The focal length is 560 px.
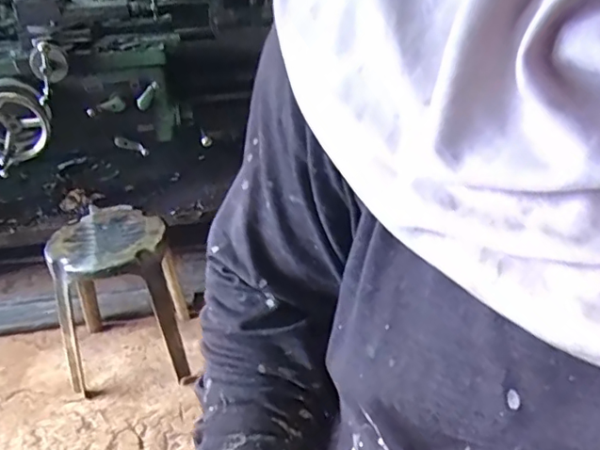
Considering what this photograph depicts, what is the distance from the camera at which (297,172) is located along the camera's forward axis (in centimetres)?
28.5

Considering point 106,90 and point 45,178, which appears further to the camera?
point 45,178

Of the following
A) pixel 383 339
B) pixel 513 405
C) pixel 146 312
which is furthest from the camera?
pixel 146 312

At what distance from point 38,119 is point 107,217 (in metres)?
0.330

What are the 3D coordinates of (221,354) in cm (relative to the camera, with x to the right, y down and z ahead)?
(-4.9, 8.2, 35.4)

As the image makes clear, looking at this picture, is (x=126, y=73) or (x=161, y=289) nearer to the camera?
(x=161, y=289)

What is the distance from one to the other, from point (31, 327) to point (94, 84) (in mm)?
796

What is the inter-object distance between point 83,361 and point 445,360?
1.615 metres

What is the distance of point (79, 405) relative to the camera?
5.156 ft

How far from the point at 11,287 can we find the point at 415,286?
204.3cm

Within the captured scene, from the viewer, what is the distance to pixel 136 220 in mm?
1603

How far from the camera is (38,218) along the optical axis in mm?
1976

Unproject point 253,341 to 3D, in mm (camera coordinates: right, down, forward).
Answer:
(-29, 72, 346)

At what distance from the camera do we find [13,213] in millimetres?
2159

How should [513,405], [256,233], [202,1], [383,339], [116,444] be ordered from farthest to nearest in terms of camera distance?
[202,1] → [116,444] → [256,233] → [383,339] → [513,405]

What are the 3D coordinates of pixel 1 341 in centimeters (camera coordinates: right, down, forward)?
(-93.4, 36.4, 175.5)

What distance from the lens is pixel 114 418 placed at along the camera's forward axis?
1.518 m

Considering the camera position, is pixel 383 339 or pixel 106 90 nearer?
pixel 383 339

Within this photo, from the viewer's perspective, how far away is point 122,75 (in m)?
1.737

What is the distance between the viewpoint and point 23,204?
2.158 m

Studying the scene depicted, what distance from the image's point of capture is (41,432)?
58.93 inches

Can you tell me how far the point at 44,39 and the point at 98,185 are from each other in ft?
2.992

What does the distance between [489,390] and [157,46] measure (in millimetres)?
1835
